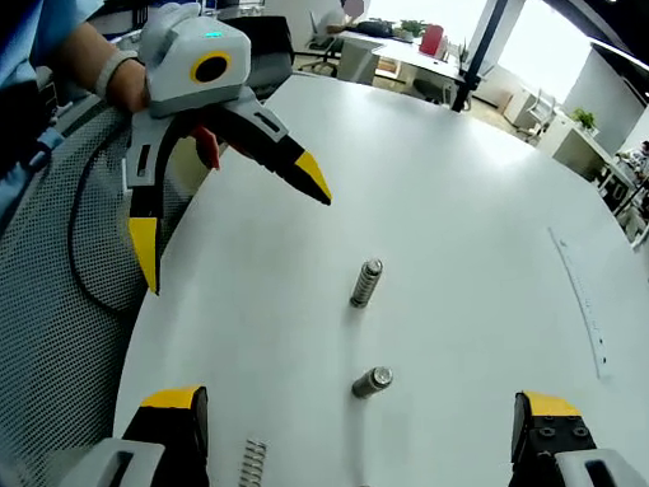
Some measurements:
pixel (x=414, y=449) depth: 16.1 cm
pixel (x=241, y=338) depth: 20.8 cm
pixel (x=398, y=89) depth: 301.7 cm
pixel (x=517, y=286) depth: 28.0 cm
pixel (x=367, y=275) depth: 20.1 cm
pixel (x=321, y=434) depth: 16.7 cm
